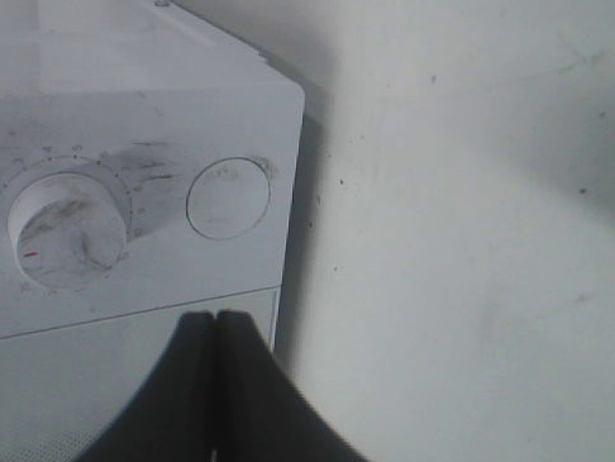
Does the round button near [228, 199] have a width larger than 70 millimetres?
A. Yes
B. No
B.
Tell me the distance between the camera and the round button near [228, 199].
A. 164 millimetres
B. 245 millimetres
B.
